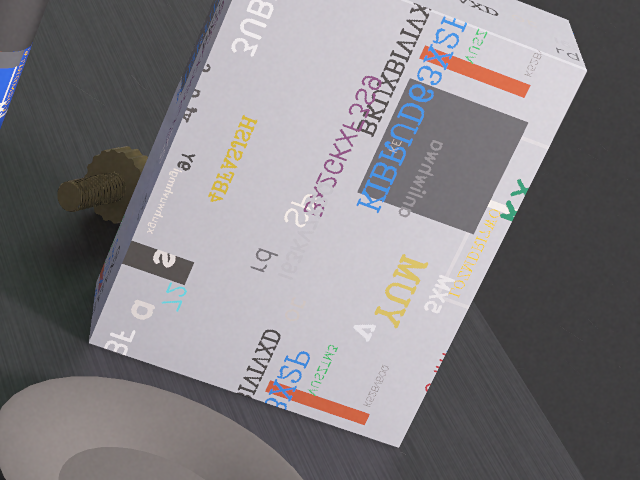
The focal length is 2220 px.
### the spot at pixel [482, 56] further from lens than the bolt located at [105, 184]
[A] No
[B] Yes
A

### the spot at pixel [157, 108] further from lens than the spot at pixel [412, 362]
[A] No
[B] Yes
B

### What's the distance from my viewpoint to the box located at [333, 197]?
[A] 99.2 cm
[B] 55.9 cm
A

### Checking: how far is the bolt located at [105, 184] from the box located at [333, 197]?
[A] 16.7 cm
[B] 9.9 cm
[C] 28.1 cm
A

